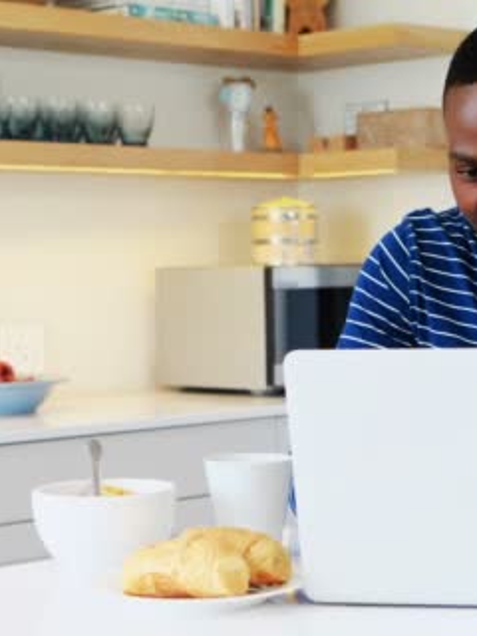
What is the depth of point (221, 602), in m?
1.557
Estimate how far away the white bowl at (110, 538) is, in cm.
168.8
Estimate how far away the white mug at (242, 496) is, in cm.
177.7
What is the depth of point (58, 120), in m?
3.967
